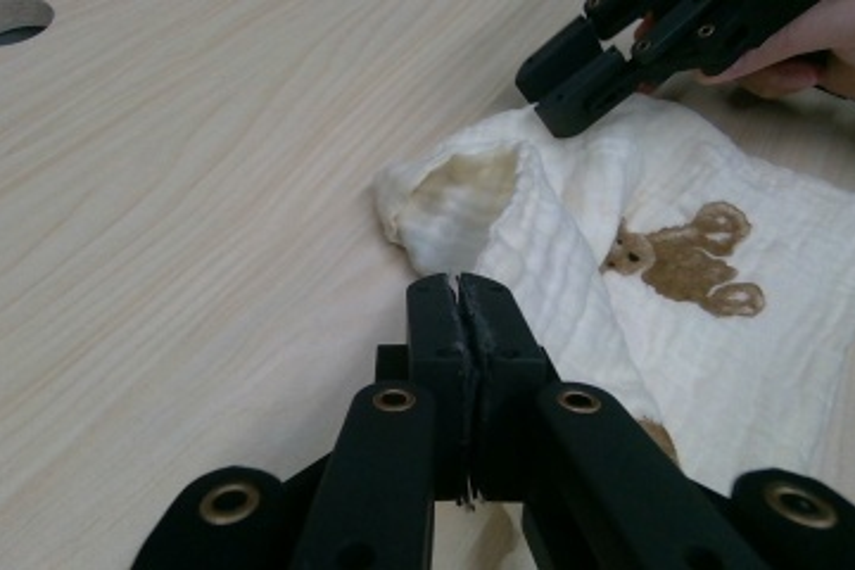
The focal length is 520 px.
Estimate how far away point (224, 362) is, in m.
0.187
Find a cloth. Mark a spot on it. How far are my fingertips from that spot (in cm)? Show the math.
Where the fingertips would meet: pixel (452, 319), depth ≈ 11.4 cm
Cloth: pixel (613, 217), depth ≈ 21.7 cm
Ahead = object depth − fingertip depth = 21.7 − 11.4 = 10.3 cm
Right of the fingertips ≈ 7.7 cm
Down from the fingertips ≈ -3.6 cm
Straight-line distance = √(ahead² + right² + down²) = √(10.3² + 7.7² + (-3.6)²) = 13.4 cm
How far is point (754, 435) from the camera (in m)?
0.184
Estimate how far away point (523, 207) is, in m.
0.178
